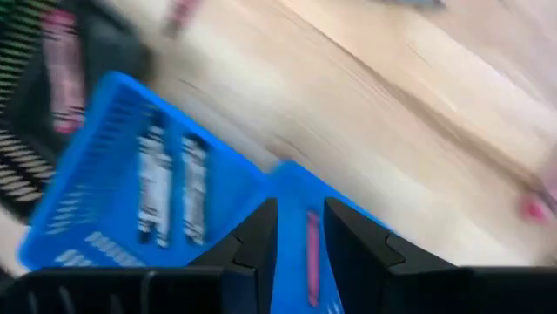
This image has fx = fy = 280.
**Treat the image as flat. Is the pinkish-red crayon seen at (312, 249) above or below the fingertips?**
Below.

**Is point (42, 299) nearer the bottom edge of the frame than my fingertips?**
Yes.

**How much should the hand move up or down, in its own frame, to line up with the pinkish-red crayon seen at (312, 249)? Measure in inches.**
3.4 in down.

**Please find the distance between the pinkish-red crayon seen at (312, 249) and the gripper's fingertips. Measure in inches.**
About 4.9 in.

